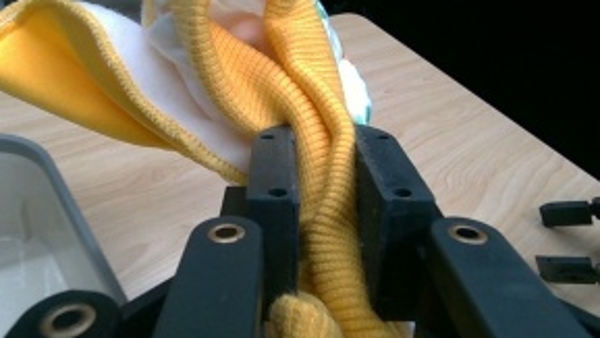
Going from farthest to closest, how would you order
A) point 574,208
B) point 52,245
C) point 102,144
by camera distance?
point 574,208, point 102,144, point 52,245

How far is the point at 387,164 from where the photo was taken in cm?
8.9

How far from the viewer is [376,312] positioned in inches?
3.38

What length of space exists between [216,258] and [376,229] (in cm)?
3.1

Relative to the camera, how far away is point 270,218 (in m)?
0.077

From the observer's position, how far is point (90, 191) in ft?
1.126

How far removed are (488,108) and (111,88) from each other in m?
0.541

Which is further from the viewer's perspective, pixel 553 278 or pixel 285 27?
pixel 553 278

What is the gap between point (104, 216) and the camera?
332mm

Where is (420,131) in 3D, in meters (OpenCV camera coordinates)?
(0.132, -0.042, 0.504)

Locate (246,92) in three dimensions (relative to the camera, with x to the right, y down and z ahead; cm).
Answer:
(-1.4, -2.0, 11.5)

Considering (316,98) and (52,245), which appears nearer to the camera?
(316,98)

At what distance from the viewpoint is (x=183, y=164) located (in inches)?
15.20

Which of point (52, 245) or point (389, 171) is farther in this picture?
point (52, 245)

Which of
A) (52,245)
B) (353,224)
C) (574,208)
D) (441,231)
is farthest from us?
(574,208)

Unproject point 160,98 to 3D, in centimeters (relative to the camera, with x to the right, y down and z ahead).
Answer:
(-3.8, -1.9, 12.0)

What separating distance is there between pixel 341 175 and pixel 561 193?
0.472 m

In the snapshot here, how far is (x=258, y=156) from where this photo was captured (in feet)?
0.298

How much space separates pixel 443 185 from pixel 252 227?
406mm

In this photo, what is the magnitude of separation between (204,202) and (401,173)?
295mm

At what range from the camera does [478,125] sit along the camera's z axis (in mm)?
541

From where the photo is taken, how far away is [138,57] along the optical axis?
0.118 m

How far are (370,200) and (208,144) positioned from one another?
0.054 m
